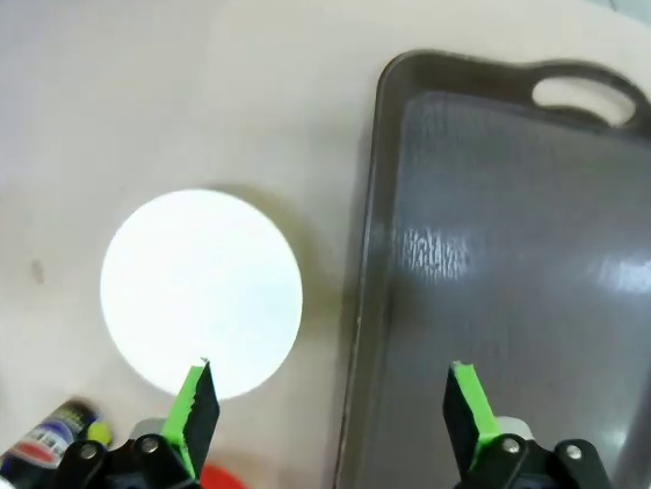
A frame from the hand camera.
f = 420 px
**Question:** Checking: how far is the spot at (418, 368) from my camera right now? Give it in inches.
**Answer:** 10 in.

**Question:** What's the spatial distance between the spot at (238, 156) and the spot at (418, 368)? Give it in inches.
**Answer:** 7 in.

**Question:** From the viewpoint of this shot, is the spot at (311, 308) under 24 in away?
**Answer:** Yes.

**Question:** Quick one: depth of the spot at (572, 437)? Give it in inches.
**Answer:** 11 in.

